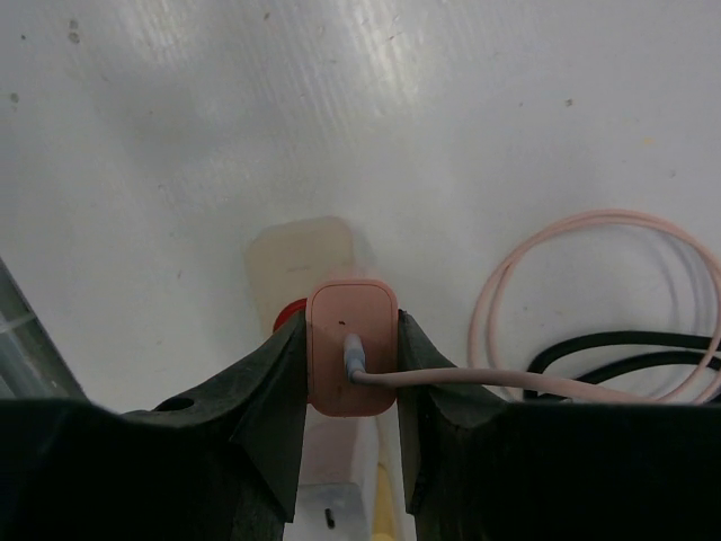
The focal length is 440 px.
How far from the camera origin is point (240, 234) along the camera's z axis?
8.44 inches

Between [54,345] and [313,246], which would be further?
[54,345]

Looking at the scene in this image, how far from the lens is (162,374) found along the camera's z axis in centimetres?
23.1

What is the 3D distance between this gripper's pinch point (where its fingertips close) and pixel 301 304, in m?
0.05

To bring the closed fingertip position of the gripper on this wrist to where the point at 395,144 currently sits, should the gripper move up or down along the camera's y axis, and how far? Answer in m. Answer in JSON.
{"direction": "up", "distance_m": 0.076}

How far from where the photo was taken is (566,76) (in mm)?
203

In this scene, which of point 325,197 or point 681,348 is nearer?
point 325,197

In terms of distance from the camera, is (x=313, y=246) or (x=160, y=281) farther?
(x=160, y=281)

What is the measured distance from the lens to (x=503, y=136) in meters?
0.21

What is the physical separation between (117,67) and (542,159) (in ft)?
0.65

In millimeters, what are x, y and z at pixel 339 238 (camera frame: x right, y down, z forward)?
(-13, -13, 192)

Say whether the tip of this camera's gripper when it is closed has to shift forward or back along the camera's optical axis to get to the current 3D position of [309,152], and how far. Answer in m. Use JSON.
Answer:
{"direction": "forward", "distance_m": 0.057}

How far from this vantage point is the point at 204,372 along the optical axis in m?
0.23

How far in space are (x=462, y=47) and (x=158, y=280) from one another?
18.1 cm

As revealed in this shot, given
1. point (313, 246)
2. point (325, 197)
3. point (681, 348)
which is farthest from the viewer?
point (681, 348)

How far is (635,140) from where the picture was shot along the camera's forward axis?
212 millimetres

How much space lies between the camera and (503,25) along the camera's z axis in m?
0.20

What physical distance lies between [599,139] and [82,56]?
0.783ft

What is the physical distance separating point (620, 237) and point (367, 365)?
7.20 inches

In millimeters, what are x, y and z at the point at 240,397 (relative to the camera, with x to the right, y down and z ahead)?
(-23, 23, 77)

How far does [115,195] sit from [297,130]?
0.301ft

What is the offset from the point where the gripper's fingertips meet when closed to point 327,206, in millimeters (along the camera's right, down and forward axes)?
(-15, -48, 64)

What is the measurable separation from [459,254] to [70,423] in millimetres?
201

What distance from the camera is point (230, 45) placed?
7.63 inches

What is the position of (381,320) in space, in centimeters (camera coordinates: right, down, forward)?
(0.4, 1.5, 13.1)

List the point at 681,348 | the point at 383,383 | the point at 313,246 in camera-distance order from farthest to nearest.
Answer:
the point at 681,348
the point at 313,246
the point at 383,383

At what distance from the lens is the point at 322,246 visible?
0.19m
